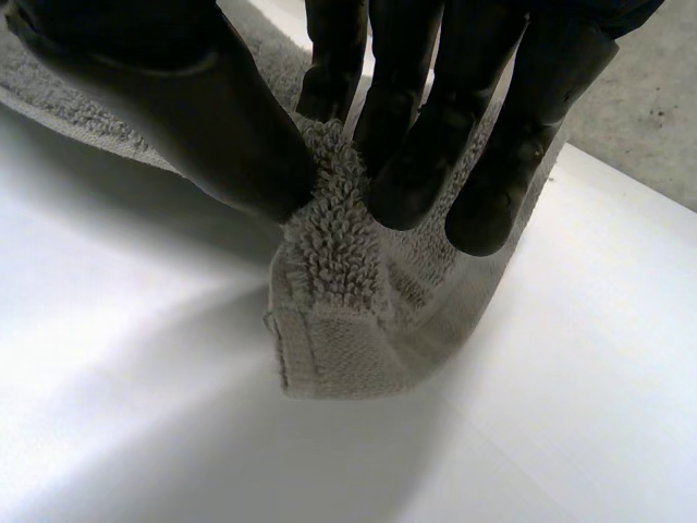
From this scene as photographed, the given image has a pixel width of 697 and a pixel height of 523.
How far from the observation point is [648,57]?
505 mm

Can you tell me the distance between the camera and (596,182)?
0.473m

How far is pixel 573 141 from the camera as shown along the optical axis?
22.74 inches

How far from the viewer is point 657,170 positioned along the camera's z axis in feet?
1.739

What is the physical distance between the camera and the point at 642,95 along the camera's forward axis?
51.9 cm

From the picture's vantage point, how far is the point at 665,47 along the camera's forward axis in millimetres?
493

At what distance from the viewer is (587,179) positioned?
1.556ft
